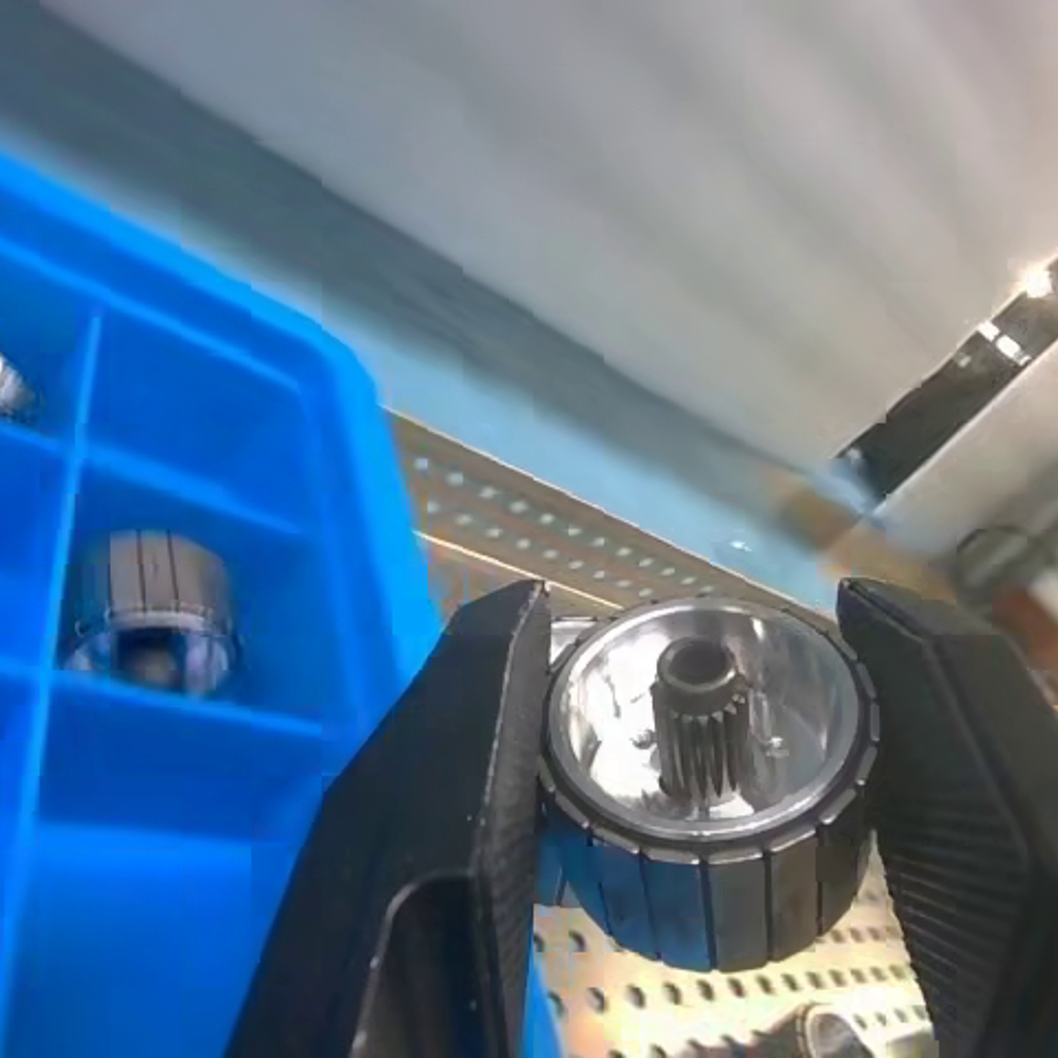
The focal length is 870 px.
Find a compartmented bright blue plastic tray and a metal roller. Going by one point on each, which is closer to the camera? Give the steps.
Compartmented bright blue plastic tray: pixel (102, 832), depth ≈ 14.7 cm
Metal roller: pixel (708, 721), depth ≈ 8.4 cm
Comparison: 8.4 < 14.7
Closer: metal roller
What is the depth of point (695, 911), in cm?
8.2
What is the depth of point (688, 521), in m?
0.54
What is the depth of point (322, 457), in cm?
20.9
